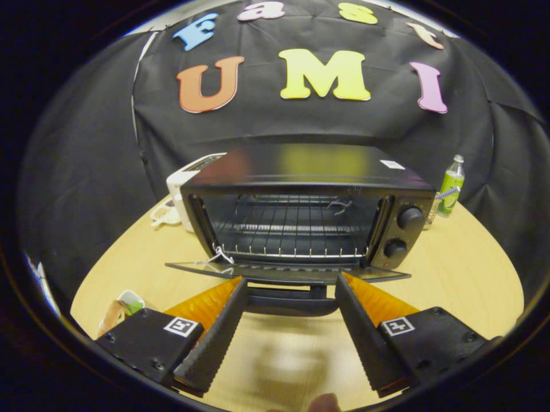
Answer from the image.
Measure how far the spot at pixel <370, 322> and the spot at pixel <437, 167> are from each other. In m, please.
around 0.886 m
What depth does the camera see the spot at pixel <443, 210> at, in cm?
around 35.6 cm
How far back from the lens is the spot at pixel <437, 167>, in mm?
around 566 mm
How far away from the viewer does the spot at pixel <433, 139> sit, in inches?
around 20.2 in
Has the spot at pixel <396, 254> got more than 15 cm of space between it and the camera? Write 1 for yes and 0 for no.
1
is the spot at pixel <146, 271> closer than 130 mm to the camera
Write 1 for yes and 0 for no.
0
